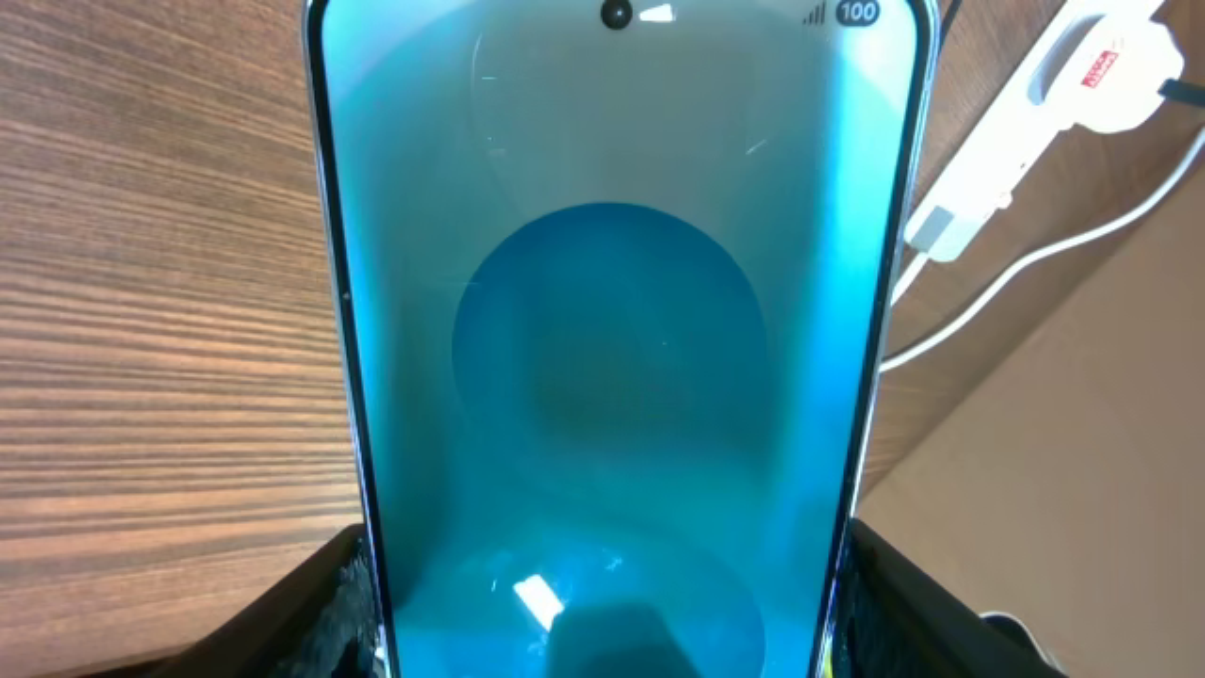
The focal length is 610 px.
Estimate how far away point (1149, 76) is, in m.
0.304
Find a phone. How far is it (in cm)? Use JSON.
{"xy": [616, 166], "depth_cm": 7.1}
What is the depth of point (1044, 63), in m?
0.332
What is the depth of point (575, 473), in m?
0.082
